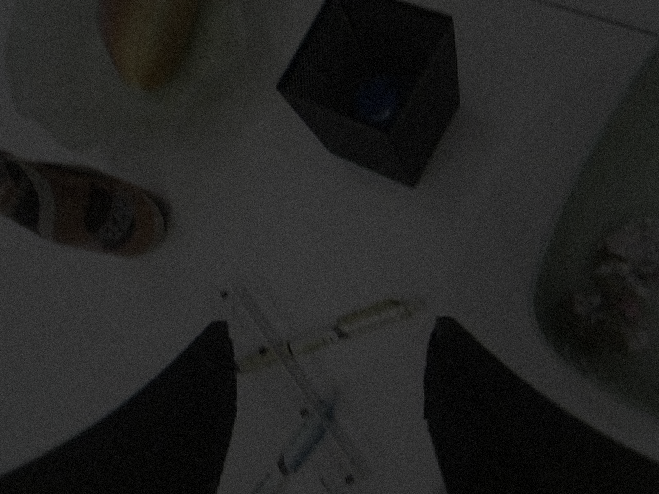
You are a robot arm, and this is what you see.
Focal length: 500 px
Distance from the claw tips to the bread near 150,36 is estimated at 34.1 centimeters.
